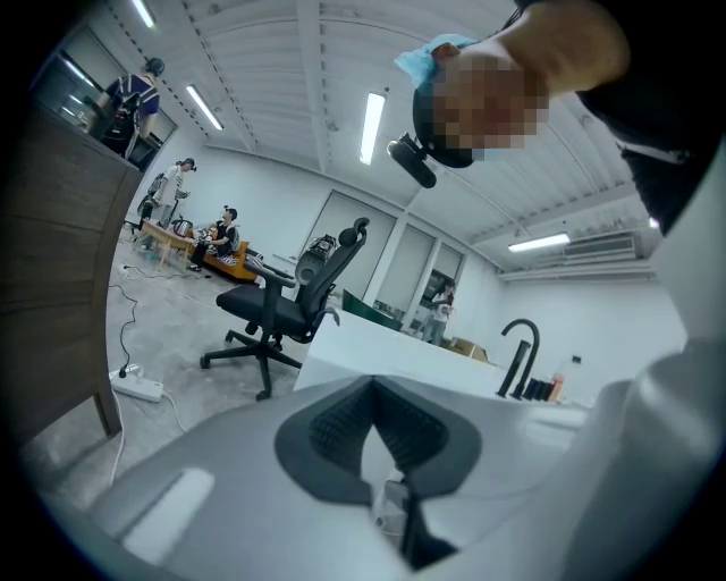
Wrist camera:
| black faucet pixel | (518, 354) |
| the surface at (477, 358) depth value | 2.34 metres. |
